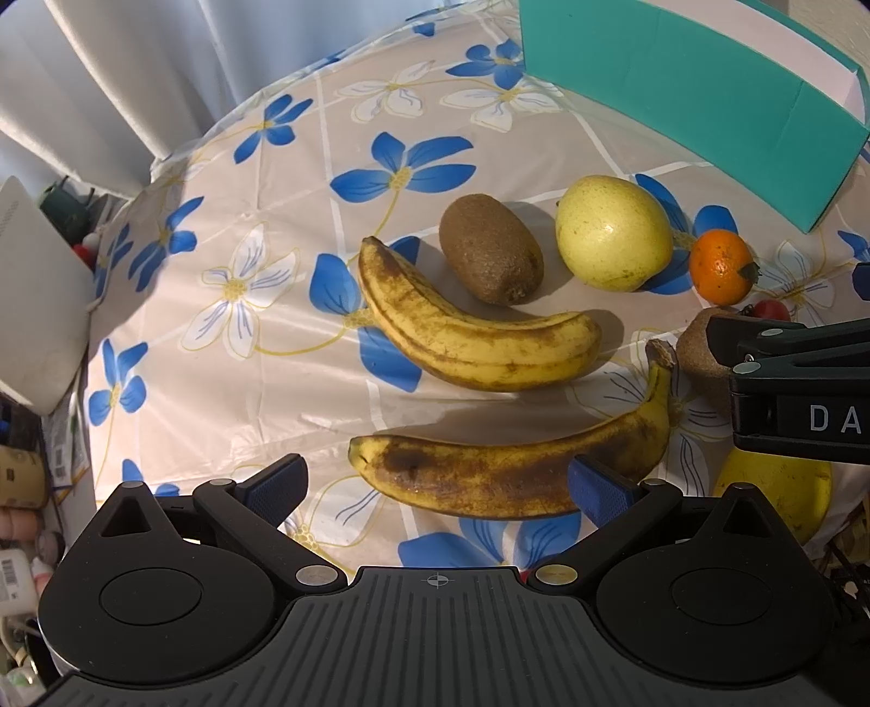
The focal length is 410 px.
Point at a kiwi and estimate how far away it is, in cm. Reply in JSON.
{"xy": [490, 256], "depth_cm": 19.4}
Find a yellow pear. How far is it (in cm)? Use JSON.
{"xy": [612, 231], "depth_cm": 17.2}
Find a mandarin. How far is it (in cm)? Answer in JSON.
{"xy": [718, 267], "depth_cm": 16.9}
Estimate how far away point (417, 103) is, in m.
0.311
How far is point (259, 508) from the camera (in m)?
0.103
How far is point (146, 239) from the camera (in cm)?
32.9
